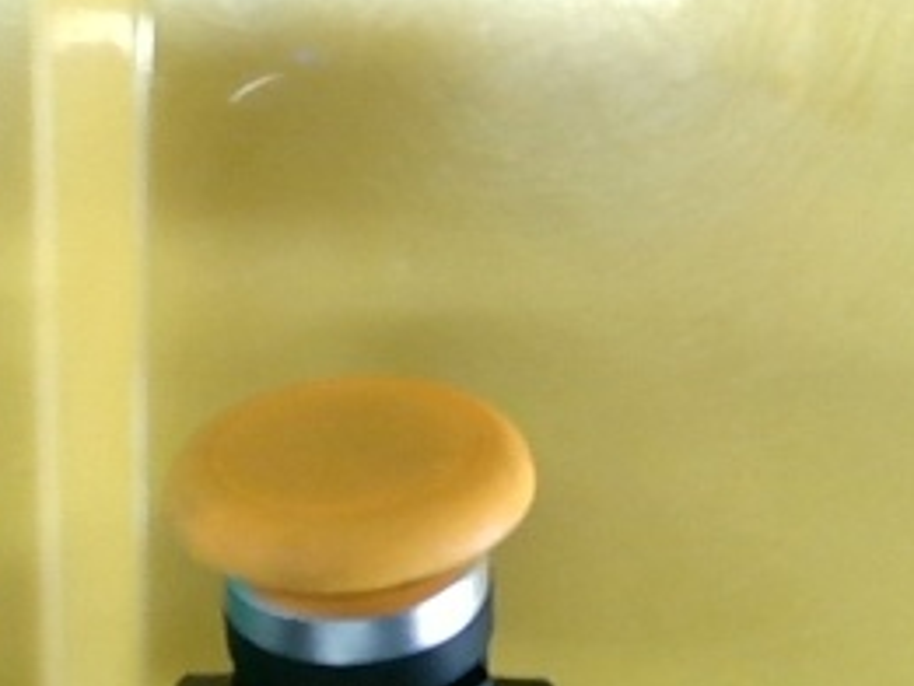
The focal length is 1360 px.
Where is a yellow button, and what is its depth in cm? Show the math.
Pixel: (348, 495)
Endpoints: (169, 497), (530, 497)
Size in the image = 530 - 169 = 361 px
Physical size ≈ 3.9 cm
Depth = focal length × physical size / size in the image = 1360 × 3.9 / 361 = 14.7 cm
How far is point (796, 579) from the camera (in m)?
0.247
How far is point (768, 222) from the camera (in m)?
0.233
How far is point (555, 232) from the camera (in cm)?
23.0
